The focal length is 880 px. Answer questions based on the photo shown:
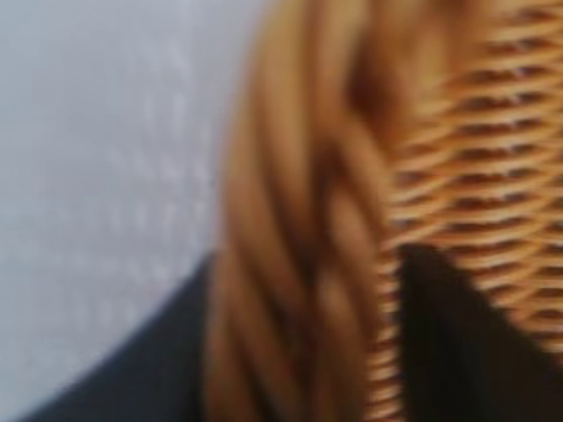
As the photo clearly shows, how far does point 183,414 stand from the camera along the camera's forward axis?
7.9cm

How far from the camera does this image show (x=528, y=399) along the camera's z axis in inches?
3.12

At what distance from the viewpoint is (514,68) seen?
0.487 feet

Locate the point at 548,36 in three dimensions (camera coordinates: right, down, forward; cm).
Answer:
(4.6, -3.0, 14.7)

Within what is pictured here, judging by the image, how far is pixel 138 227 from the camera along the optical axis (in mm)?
178

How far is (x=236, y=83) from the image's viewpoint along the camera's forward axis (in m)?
0.168

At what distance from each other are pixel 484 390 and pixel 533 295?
10.0cm

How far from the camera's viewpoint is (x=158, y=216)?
0.583 feet

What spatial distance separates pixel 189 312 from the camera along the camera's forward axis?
0.100 m

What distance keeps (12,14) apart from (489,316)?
9.9cm

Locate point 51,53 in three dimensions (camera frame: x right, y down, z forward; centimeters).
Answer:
(-4.1, -2.8, 15.7)

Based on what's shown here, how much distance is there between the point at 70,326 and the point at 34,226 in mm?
24

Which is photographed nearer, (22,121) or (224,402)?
(224,402)

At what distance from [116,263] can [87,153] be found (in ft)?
0.082

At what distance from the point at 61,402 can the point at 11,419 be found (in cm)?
11.6

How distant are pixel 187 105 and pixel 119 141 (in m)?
0.014

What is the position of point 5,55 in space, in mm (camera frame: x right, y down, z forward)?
(-48, -27, 155)

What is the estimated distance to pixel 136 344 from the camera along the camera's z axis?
94 mm

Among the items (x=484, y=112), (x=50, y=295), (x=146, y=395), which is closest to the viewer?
(x=146, y=395)

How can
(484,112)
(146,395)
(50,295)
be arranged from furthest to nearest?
(50,295) → (484,112) → (146,395)

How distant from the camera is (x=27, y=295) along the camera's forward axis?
17.9cm

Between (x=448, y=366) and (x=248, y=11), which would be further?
(x=248, y=11)

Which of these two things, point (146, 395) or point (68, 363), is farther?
point (68, 363)
